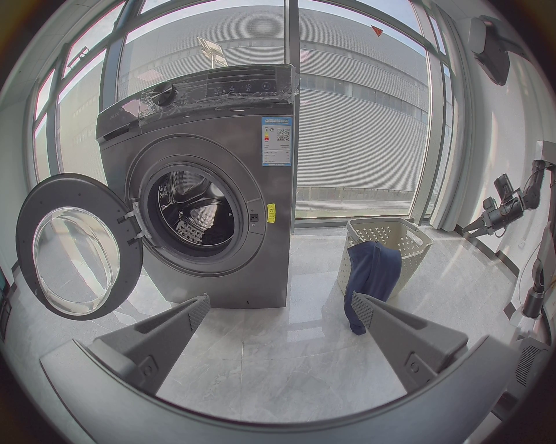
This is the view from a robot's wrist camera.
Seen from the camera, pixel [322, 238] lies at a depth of 113.9 centimetres.
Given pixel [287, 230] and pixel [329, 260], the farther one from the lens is pixel [329, 260].
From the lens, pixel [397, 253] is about 41.6 centimetres away.
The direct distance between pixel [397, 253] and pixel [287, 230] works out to 38.3 centimetres.
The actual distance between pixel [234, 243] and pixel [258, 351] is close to 42.9 centimetres.
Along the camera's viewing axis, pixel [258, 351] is 45.4 centimetres out.
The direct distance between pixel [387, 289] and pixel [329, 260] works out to 49.3 centimetres.
